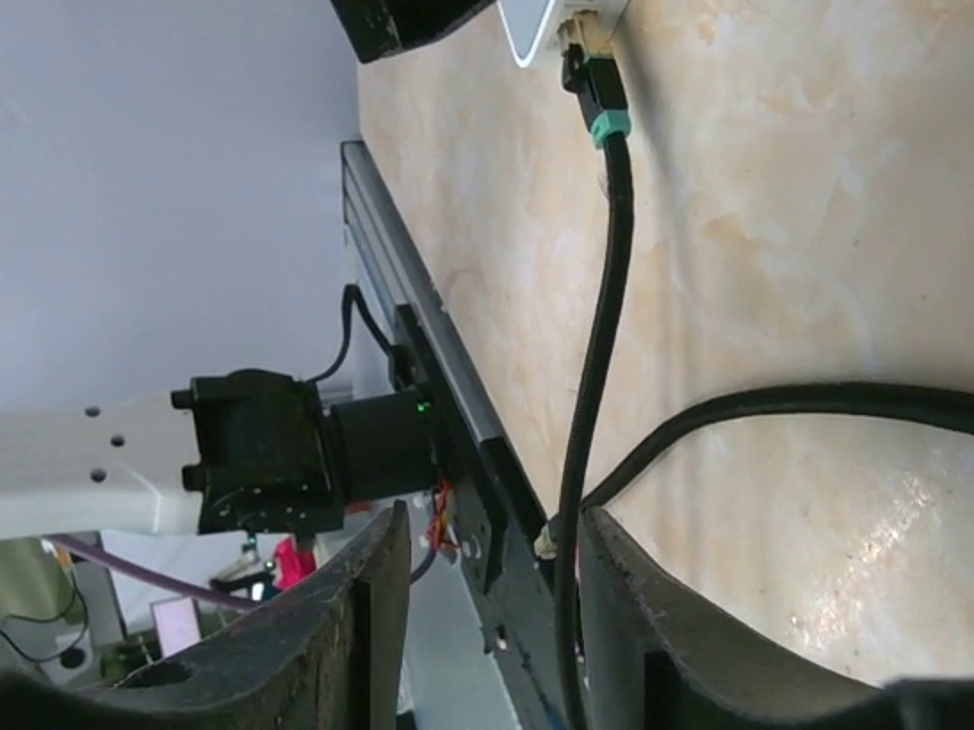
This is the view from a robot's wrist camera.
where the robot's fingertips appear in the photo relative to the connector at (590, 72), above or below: below
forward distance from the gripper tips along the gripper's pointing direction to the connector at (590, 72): 121 mm
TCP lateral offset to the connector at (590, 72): 24 mm right
